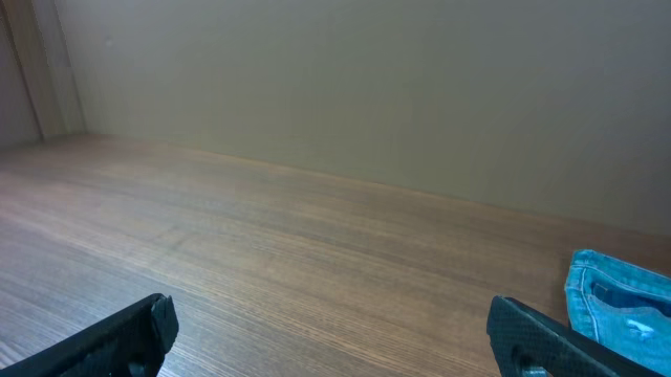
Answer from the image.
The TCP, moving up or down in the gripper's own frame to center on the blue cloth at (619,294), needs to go 0.181 m down.
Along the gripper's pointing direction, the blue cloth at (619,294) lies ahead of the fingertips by 0.208 m.
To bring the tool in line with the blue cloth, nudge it right.
